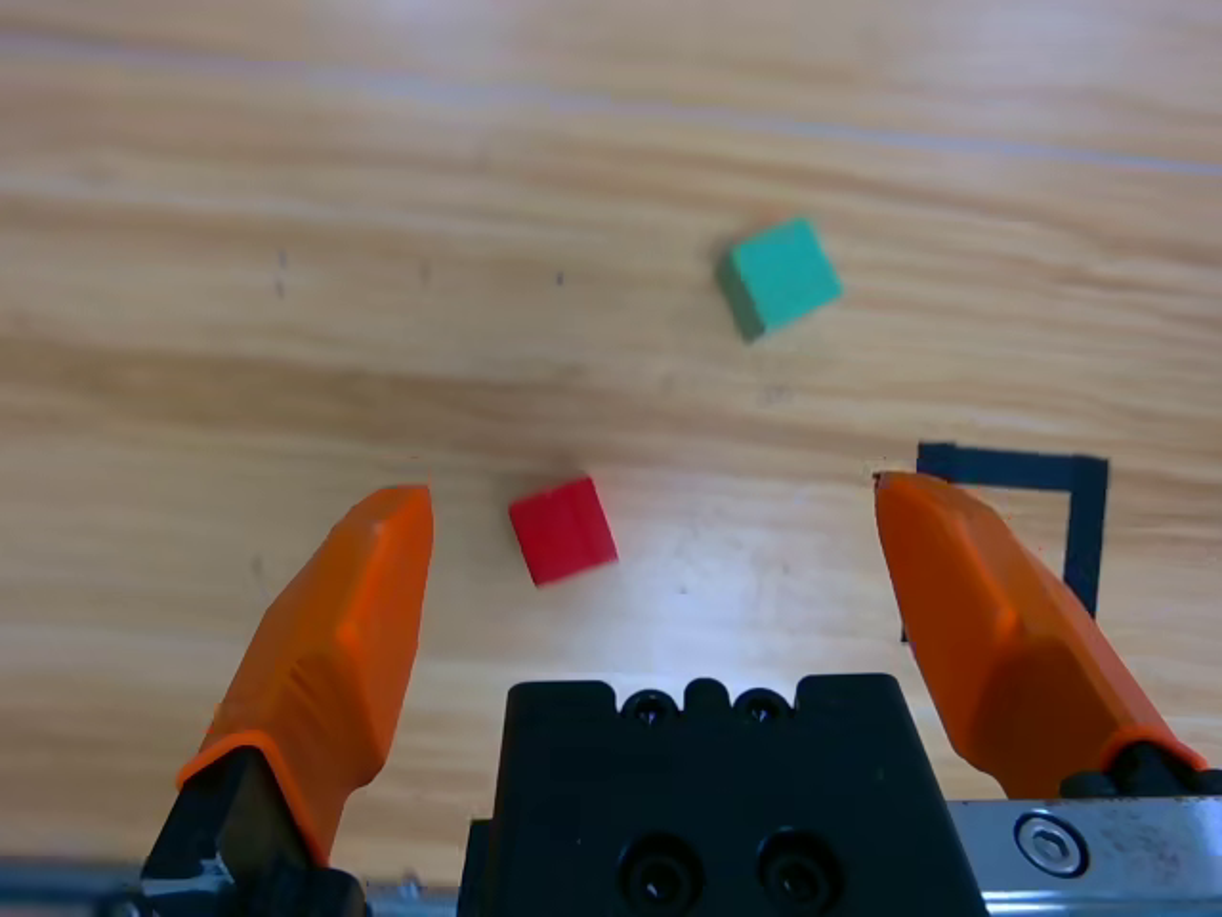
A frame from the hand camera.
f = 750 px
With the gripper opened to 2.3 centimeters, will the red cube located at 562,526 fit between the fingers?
no
